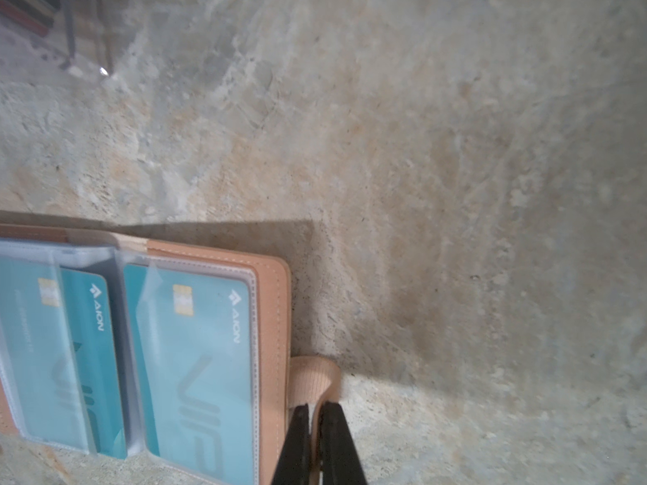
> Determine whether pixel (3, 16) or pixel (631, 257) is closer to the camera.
Pixel (3, 16).
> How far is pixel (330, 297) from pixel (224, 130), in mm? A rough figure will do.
Approx. 68mm.
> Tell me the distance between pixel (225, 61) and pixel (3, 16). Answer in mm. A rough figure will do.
Approx. 51mm.
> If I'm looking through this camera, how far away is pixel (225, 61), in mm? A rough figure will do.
Approx. 97mm.
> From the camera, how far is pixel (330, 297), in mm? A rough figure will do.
Approx. 106mm.
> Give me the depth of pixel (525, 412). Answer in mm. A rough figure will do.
Approx. 103mm.
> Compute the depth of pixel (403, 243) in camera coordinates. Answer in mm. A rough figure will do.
Approx. 99mm.
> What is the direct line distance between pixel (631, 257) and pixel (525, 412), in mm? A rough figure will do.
Approx. 61mm.
